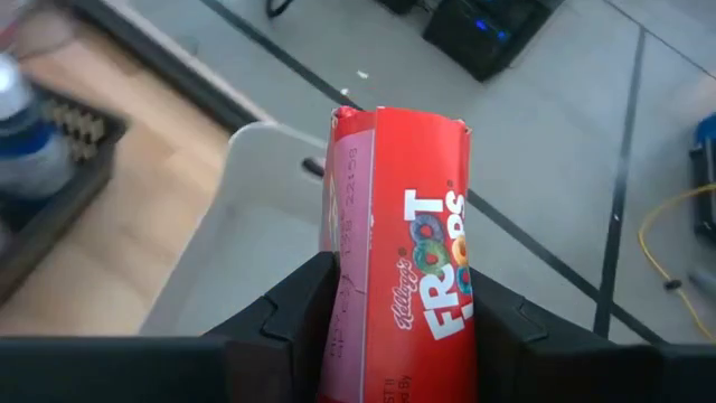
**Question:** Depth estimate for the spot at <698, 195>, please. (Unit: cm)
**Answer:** 223.9 cm

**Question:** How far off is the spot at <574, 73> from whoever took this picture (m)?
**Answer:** 2.536 m

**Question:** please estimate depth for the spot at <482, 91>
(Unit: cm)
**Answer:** 202.8 cm

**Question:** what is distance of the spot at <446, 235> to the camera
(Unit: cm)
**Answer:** 8.1 cm

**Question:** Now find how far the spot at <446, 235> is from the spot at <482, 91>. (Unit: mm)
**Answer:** 2163 mm

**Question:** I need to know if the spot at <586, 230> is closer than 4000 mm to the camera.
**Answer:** Yes

